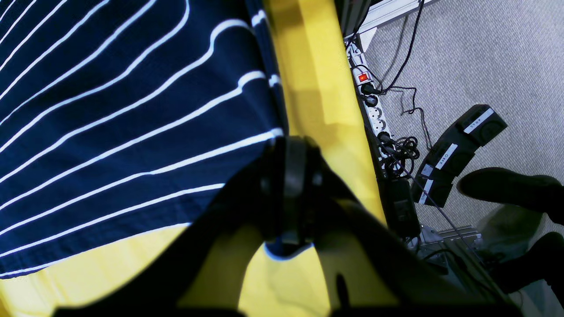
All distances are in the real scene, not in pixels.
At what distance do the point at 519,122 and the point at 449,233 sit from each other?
1.510 ft

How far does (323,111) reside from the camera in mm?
176

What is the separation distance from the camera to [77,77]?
201 mm

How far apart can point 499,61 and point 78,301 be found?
1.175m

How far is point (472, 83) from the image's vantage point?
0.809m

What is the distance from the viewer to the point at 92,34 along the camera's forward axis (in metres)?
0.188

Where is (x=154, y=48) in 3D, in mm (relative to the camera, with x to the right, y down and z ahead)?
(-98, -84, 177)

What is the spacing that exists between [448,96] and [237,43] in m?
0.917

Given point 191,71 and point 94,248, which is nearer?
point 191,71

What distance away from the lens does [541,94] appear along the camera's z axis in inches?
30.68

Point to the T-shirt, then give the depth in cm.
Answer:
[110, 132], 20.4 cm

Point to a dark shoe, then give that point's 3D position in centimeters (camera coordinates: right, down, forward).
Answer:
(506, 189), at (74.2, 9.8, 79.7)

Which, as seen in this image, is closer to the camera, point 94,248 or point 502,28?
point 94,248

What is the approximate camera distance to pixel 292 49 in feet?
0.550

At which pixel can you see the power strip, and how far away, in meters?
(372, 110), 0.794 meters

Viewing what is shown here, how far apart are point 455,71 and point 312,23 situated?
0.881 metres

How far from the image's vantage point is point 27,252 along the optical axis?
0.258 metres

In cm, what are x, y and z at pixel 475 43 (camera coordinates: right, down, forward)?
(62.4, -38.8, 78.0)

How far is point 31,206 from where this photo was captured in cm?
24.4
